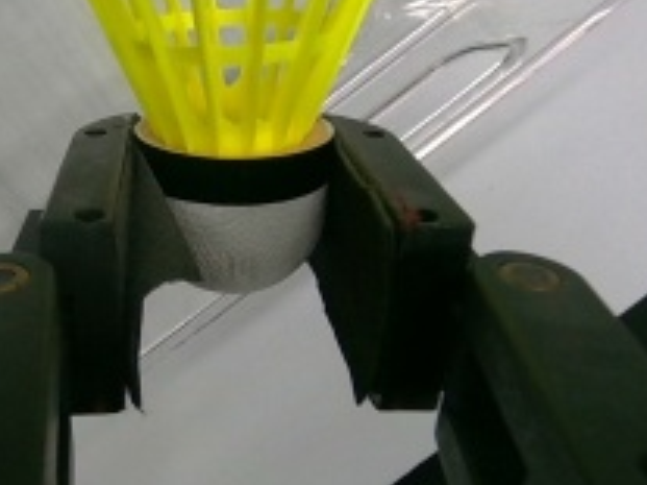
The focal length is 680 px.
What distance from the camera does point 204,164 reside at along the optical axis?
0.288ft

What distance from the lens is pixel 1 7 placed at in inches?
6.70

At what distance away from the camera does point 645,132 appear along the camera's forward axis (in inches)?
9.66

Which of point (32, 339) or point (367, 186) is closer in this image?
point (32, 339)

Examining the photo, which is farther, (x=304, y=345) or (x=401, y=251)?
(x=304, y=345)

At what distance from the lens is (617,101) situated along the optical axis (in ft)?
0.79

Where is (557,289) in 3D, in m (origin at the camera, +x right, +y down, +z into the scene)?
(0.026, 0.005, 0.083)

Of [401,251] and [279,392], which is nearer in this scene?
[401,251]

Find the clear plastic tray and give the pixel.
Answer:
(529,14)

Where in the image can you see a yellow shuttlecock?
[229, 7]

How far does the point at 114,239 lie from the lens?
0.07 m

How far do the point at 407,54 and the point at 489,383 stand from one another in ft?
0.50

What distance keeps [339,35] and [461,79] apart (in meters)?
0.14

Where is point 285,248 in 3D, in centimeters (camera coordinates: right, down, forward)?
(-0.6, 0.1, 9.7)

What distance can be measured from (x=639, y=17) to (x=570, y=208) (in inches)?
2.51

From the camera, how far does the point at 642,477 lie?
5.8 centimetres

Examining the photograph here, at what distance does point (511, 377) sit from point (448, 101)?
0.16m

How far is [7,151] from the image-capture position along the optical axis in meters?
0.18

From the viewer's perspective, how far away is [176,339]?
0.680 feet
